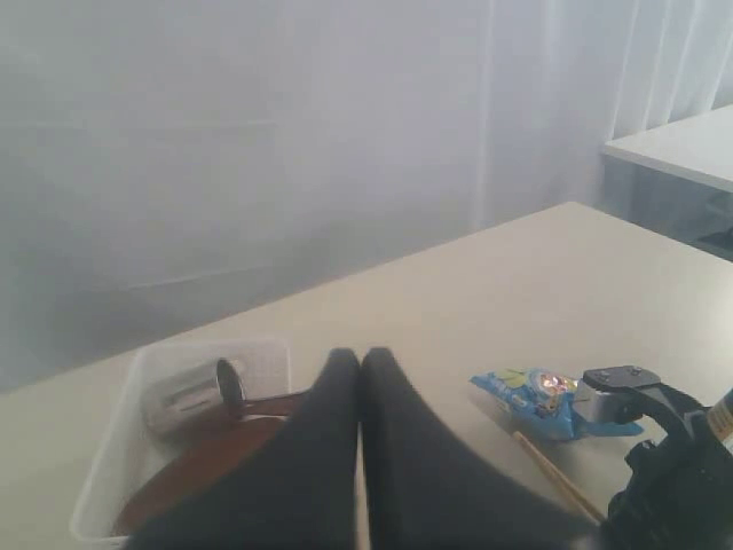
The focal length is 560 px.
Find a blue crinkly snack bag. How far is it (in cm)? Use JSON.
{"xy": [538, 395], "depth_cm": 55.4}
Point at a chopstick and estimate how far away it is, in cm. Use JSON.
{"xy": [566, 487], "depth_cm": 52.9}
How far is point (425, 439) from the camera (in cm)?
8.0
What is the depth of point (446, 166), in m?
1.218
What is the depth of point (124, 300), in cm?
97.8
